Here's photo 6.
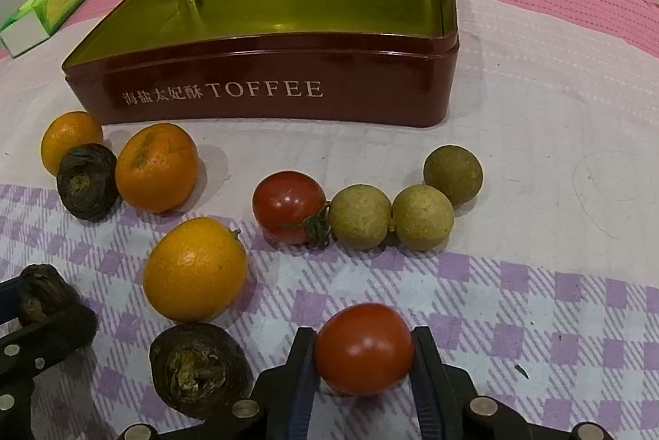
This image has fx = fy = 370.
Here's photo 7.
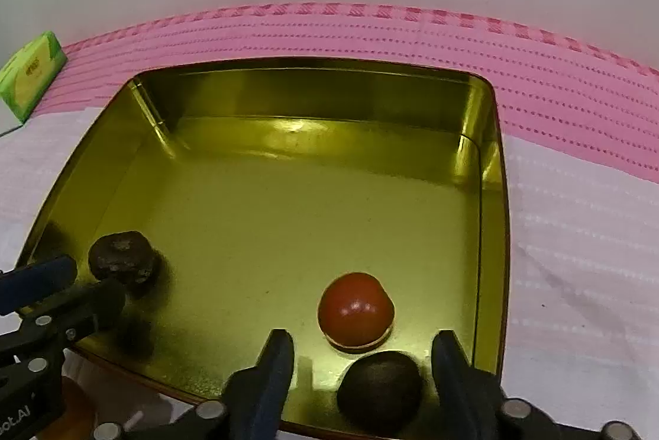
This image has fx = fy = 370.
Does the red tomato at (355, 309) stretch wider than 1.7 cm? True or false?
true

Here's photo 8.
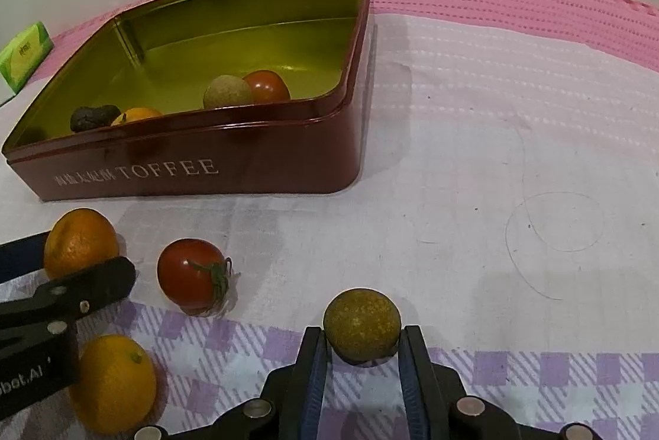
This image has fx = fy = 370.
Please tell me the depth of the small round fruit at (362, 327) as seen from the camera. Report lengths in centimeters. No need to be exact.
about 11 cm

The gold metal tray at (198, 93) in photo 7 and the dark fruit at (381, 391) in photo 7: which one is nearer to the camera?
the dark fruit

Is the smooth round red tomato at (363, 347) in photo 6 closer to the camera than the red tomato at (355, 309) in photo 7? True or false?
true

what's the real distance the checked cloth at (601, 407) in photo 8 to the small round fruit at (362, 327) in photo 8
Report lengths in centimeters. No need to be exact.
about 10 cm

